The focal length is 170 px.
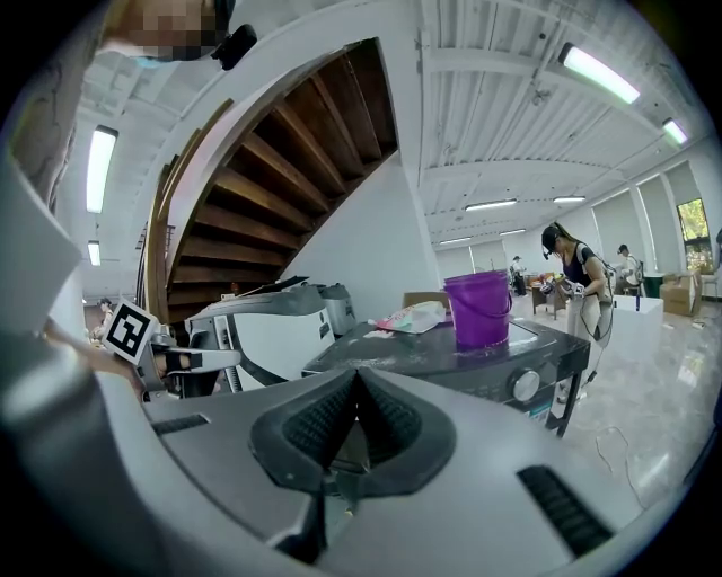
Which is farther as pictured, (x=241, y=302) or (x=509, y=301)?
(x=241, y=302)

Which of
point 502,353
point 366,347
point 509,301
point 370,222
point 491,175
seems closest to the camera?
point 502,353

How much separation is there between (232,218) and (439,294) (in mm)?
1663

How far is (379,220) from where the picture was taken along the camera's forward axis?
1.690 meters

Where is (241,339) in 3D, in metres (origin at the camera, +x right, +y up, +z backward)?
(-0.458, -0.197, -0.551)

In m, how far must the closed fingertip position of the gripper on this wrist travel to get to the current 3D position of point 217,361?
0.188

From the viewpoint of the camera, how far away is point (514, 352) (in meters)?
0.262

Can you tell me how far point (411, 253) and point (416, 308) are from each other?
1.216 metres

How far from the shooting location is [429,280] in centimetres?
164.9

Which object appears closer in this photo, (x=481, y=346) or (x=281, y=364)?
(x=481, y=346)

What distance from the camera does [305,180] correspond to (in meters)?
1.302

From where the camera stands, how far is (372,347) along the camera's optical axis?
47.8 centimetres

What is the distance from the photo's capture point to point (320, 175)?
1.342 metres

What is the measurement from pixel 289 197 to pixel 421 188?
2073 mm

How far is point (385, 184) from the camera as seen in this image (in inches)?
65.34

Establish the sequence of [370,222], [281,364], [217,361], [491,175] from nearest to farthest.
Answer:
[217,361], [281,364], [370,222], [491,175]

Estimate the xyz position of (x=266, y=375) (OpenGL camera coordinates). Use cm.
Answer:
(-36.2, -33.1, -54.8)

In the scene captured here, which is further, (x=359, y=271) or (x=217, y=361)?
(x=359, y=271)

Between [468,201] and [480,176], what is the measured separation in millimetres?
957

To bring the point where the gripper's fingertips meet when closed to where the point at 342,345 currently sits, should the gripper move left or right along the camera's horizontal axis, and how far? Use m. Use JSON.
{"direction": "left", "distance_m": 0.061}

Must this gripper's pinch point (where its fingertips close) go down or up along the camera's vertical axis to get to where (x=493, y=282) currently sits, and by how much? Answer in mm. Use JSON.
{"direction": "up", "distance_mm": 65}

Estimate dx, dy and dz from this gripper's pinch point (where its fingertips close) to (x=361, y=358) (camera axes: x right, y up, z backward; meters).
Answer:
(0.003, -0.127, -0.306)

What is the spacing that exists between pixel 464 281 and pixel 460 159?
2647 mm

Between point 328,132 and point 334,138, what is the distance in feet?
0.252

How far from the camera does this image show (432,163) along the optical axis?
1.993 metres

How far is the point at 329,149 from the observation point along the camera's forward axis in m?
1.204

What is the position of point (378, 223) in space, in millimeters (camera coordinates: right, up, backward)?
(157, 665, -1694)
